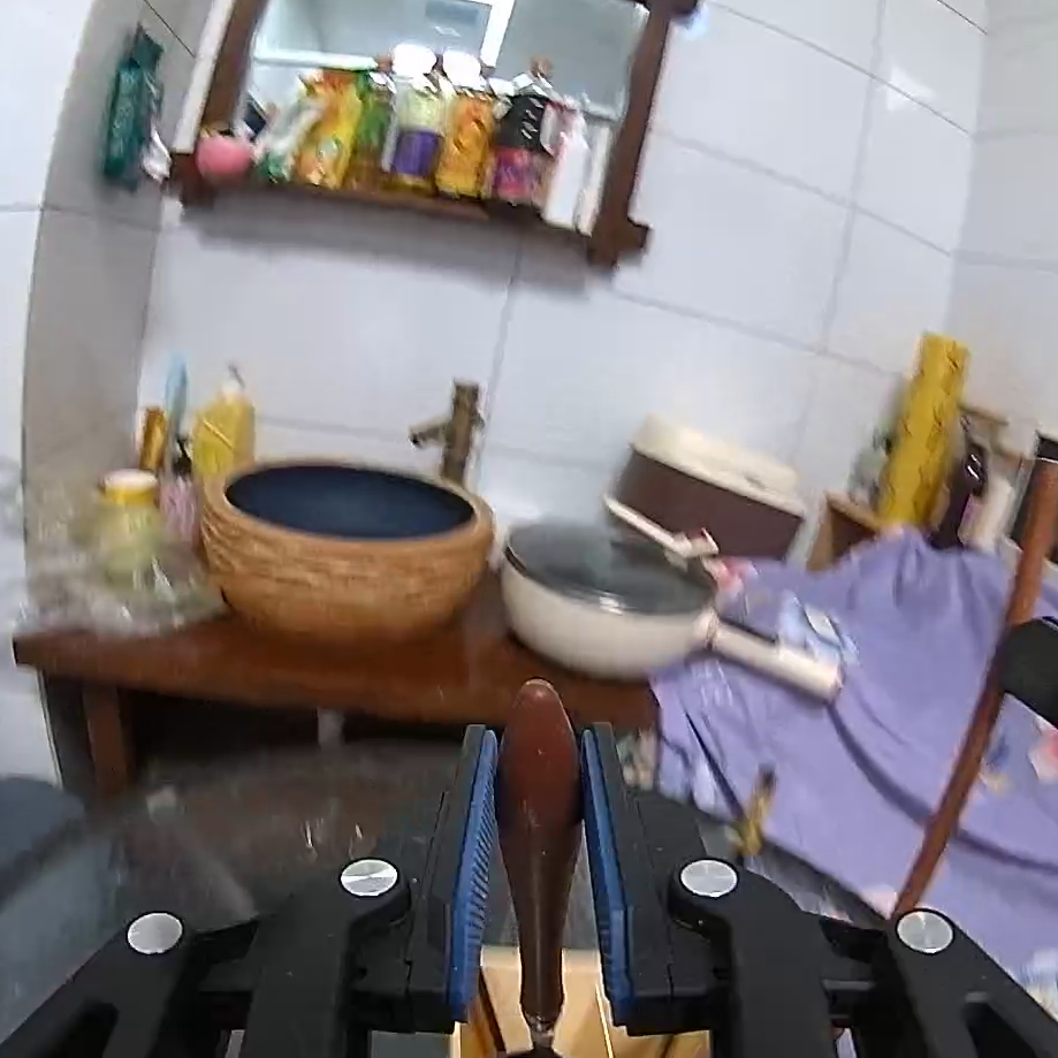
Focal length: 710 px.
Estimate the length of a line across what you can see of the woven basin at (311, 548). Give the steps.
Physical size ≈ 34.8 cm
Edge pixels: (203, 543), (487, 560)
Size in pixels = √((487 − 203)² + (560 − 543)²) = 285 px
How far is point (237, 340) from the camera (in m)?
1.02
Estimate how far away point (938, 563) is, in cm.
101.6
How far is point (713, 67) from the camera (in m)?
0.99
